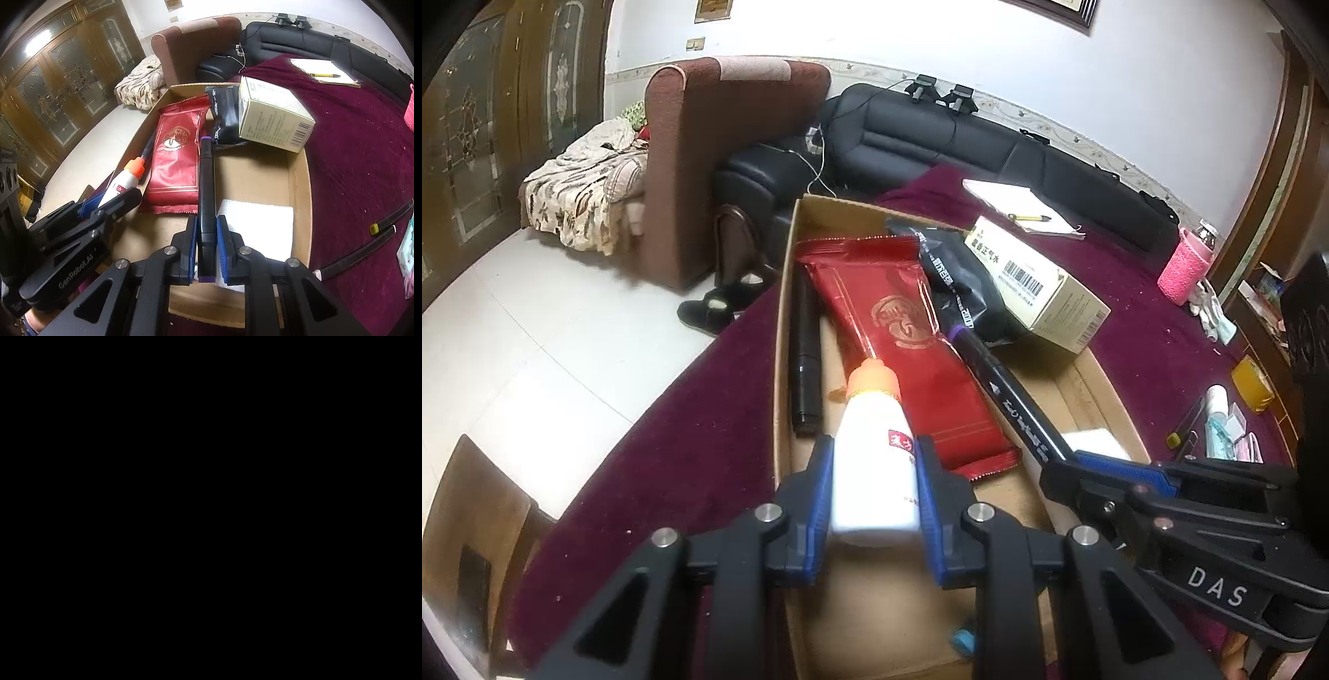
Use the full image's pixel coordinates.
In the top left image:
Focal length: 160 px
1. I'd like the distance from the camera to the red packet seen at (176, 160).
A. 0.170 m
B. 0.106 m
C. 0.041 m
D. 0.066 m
A
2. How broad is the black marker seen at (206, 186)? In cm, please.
1.4 cm
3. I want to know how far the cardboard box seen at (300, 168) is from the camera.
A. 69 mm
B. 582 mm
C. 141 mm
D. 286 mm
C
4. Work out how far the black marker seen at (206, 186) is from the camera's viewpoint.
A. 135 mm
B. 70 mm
A
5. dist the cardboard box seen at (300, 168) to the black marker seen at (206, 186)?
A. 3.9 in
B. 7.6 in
A
